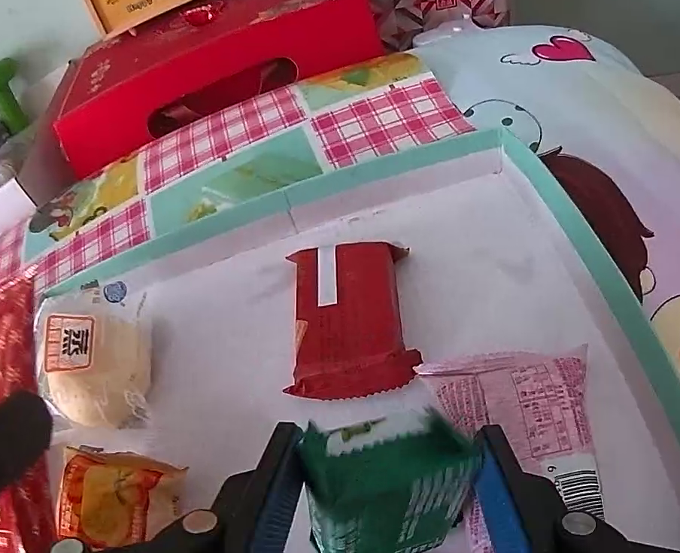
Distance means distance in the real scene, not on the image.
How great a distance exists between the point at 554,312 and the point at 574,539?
13.7 cm

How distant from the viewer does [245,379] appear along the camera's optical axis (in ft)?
0.677

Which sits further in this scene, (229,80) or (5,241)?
(229,80)

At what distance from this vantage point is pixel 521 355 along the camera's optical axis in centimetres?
15.4

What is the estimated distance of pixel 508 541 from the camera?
77 mm

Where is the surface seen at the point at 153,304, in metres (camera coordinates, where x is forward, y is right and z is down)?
(0.247, -0.106, 0.014)

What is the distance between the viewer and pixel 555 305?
188 millimetres

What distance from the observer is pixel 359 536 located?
0.110 m

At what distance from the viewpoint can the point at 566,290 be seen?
19.1 cm

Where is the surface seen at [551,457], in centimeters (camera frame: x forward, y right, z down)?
(12.0, 6.3, 5.4)

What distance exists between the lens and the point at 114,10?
43.9cm

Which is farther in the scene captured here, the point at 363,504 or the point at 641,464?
the point at 641,464

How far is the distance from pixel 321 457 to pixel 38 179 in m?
0.426

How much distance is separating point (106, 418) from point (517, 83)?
12.81 inches

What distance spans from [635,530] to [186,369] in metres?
0.211

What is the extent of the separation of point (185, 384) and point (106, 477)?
64 millimetres

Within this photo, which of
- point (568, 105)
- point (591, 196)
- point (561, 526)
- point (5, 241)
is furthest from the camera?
point (5, 241)

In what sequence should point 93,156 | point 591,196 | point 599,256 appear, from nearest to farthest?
point 599,256
point 591,196
point 93,156

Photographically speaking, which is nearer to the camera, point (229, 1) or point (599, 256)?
point (599, 256)

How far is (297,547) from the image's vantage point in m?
0.158

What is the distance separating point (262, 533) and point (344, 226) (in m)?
0.180

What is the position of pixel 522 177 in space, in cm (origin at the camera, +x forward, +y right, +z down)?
(22.2, 9.3, -5.2)

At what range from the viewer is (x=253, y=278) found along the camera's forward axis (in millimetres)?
240
